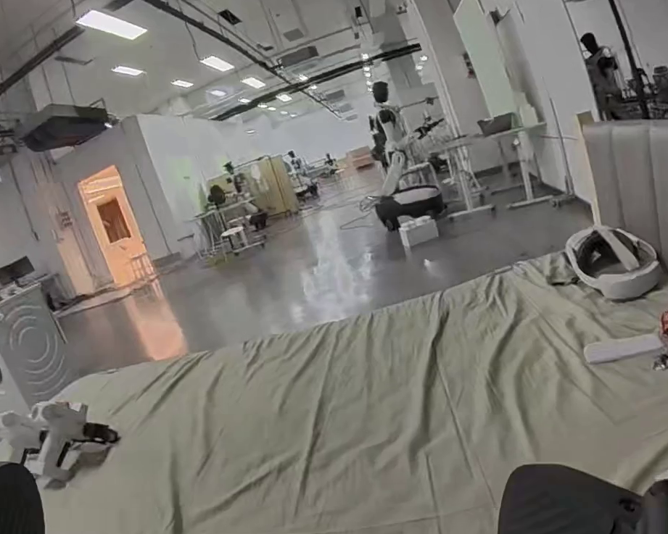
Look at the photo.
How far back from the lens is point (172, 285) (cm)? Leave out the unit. 572.3
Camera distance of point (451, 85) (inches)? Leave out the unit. 218.1
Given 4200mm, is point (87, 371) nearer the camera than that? yes
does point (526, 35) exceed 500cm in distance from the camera no
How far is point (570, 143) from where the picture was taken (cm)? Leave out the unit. 297.0
